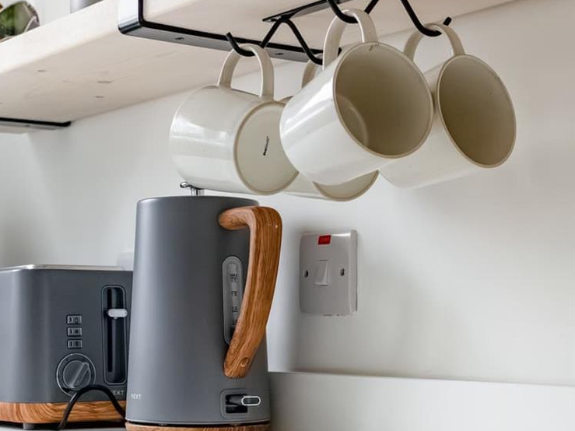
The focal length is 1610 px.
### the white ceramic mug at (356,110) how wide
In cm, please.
10.0 cm

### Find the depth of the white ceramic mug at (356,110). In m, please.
1.339 m

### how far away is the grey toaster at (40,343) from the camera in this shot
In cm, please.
165.0 cm

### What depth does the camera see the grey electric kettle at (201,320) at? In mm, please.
1530 mm

